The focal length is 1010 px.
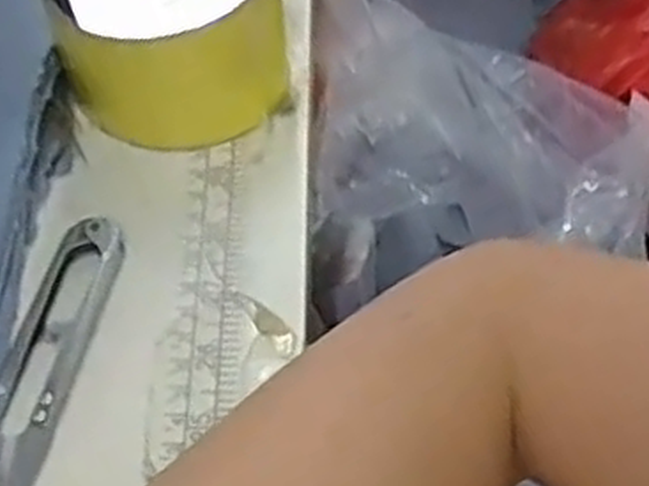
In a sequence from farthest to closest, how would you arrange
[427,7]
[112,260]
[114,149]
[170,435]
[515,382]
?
1. [427,7]
2. [114,149]
3. [112,260]
4. [170,435]
5. [515,382]

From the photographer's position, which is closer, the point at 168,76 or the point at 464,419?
the point at 464,419

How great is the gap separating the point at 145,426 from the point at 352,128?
190 millimetres

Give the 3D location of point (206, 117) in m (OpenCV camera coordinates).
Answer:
(-0.045, -0.047, 0.385)

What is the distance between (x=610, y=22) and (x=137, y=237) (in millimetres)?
307

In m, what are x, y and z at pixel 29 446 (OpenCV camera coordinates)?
(-0.093, 0.064, 0.316)

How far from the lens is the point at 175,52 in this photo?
36.2 cm

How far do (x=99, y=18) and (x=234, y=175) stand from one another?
0.241 feet

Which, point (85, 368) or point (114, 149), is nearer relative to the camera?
point (85, 368)

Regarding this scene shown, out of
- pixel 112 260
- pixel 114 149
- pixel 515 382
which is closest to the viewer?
pixel 515 382

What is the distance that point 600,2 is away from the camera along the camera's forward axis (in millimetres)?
552

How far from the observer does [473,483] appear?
27.2cm

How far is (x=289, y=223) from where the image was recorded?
370 mm

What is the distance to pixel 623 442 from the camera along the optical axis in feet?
0.85

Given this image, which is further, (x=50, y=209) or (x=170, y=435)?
(x=50, y=209)

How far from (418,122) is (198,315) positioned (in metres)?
0.16

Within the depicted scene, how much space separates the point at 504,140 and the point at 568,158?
0.03 meters

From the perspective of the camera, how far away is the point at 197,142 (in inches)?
15.37

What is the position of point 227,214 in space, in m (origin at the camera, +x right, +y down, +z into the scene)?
(-0.036, -0.010, 0.372)

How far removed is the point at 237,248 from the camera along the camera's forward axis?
1.192 feet

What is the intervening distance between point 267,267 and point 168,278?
0.114ft

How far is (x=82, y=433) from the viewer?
320 millimetres

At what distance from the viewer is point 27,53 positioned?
37.7 cm
